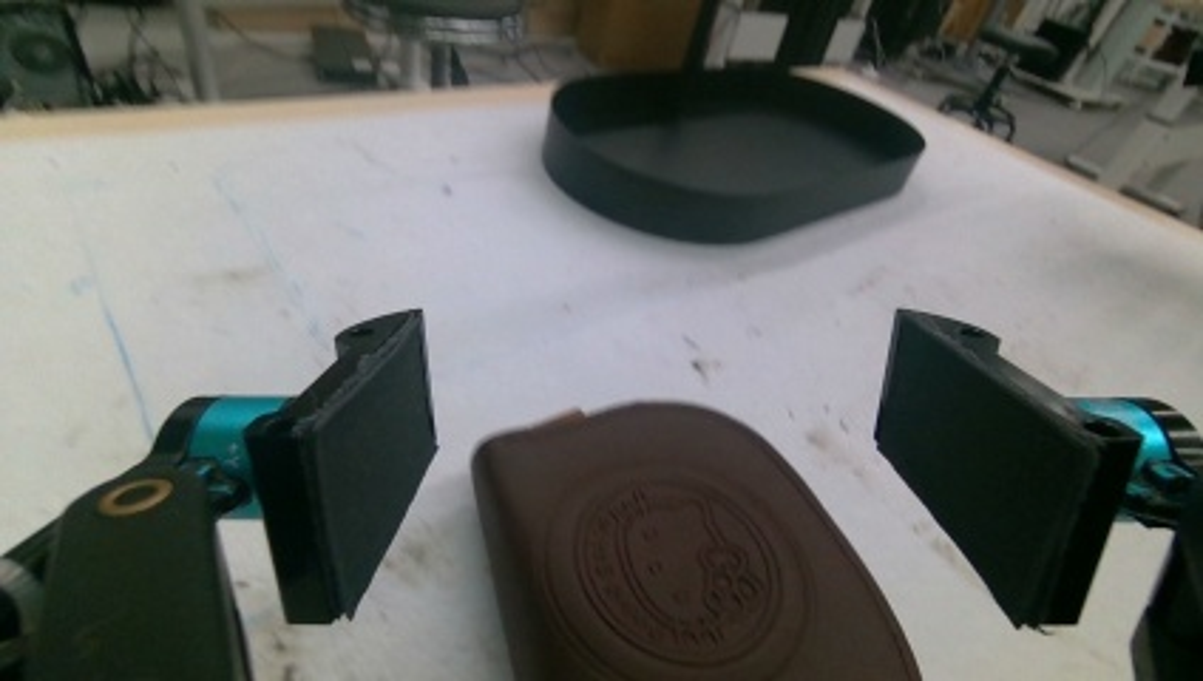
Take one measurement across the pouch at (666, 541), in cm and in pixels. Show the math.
True size ≈ 8.9 cm
Opposite edges: (492, 541), (846, 541)
Size in the image = 846 − 492 = 354 px
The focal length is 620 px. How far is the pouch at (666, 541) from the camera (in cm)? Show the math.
Depth = focal length × true size ÷ size in the image = 620 × 8.9 ÷ 354 = 15.6 cm
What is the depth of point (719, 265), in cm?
30.3
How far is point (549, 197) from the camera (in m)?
0.32
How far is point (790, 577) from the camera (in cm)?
14.5
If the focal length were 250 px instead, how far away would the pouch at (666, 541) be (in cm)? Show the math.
Depth = focal length × true size ÷ size in the image = 250 × 8.9 ÷ 354 = 6.3 cm
